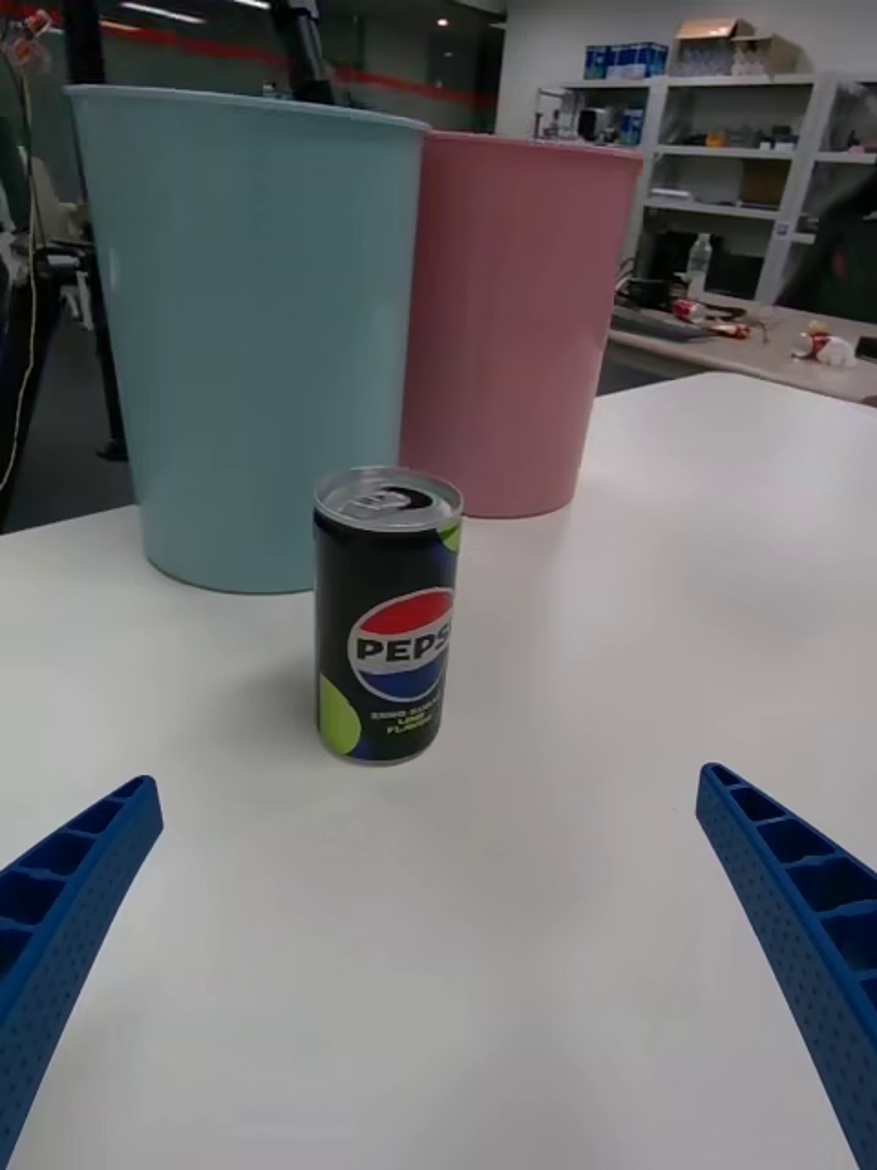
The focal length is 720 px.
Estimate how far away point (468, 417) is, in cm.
45.6
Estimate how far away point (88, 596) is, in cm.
36.9
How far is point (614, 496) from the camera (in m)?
0.548
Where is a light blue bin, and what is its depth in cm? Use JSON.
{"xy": [256, 298], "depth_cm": 30.6}
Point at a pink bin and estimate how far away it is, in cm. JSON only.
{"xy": [512, 275], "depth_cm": 40.8}
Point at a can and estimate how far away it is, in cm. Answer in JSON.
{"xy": [384, 558], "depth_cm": 23.4}
